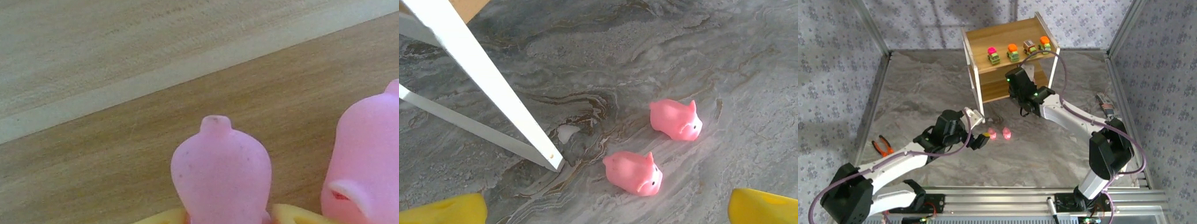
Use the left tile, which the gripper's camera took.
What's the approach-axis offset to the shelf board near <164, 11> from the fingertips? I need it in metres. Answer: 0.075
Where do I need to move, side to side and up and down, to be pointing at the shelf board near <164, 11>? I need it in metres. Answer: 0.027 to the left, then 0.040 up
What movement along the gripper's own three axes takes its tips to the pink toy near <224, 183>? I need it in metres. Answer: 0.002 to the left, then 0.016 up, then 0.003 back
